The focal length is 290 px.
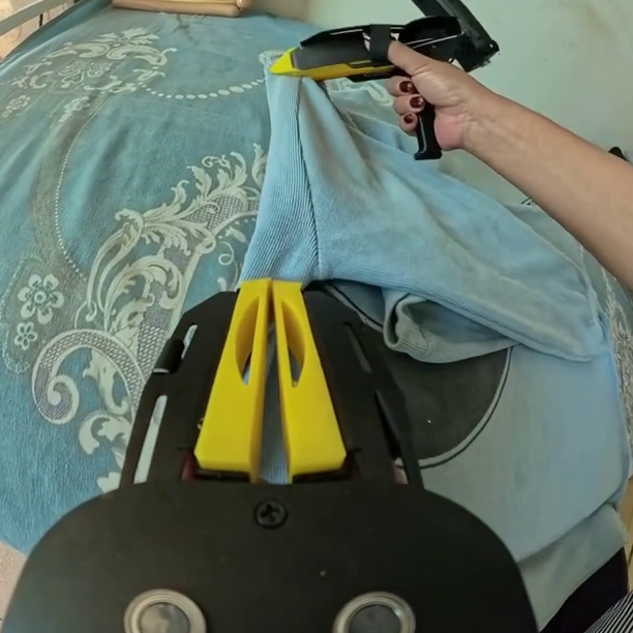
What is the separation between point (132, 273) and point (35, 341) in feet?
0.325

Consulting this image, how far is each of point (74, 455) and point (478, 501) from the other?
1.129 ft

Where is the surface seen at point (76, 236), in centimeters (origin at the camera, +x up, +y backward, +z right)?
(6.9, -19.0, -21.0)

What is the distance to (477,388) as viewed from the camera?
27.6 cm

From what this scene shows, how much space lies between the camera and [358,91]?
0.414 metres

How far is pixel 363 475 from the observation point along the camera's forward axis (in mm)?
64

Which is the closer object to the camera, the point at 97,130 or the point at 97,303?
the point at 97,303

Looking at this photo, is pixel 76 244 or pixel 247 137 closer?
pixel 76 244

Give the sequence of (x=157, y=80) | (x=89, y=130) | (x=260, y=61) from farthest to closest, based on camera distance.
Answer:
1. (x=260, y=61)
2. (x=157, y=80)
3. (x=89, y=130)

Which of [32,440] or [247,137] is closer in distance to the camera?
[32,440]

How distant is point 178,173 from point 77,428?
255 mm

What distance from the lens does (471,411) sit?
0.862 ft

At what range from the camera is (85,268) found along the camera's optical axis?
0.187 meters

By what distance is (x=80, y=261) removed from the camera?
0.612ft

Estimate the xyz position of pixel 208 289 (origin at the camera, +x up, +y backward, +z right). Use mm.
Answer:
(22, -220, -87)

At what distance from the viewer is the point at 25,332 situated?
0.150m

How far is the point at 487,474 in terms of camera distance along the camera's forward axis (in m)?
0.244

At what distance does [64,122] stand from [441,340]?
507mm

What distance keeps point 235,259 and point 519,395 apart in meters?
0.348

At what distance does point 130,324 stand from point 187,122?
267 mm

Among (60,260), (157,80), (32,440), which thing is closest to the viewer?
(32,440)

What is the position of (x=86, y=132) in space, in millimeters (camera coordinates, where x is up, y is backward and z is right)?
(221, -229, -270)

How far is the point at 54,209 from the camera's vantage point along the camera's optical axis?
18.9cm
